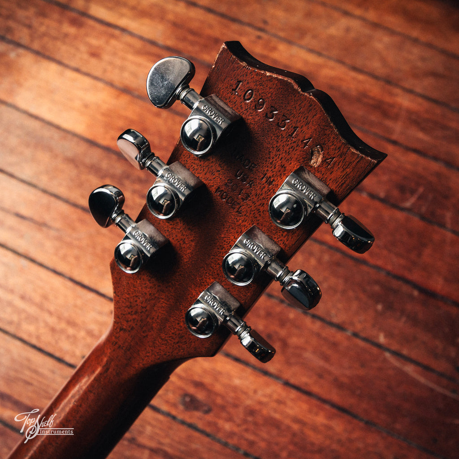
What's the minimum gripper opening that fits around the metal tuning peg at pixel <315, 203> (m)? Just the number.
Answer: 0.025
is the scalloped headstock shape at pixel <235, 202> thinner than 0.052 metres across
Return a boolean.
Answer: false
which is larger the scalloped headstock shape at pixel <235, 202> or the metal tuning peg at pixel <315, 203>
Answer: scalloped headstock shape
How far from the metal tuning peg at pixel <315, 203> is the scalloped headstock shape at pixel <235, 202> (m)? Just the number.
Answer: 0.048
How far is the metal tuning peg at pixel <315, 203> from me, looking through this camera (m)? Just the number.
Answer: 0.285
